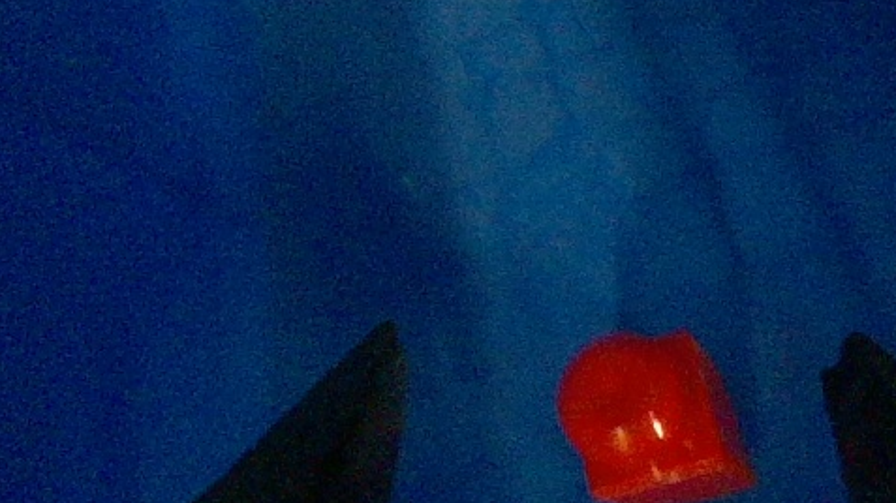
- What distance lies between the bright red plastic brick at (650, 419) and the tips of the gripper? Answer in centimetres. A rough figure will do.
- My estimate: 6 cm.
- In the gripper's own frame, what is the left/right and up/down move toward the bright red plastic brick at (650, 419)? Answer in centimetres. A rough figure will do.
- It's 1 cm right and 5 cm down in the gripper's frame.
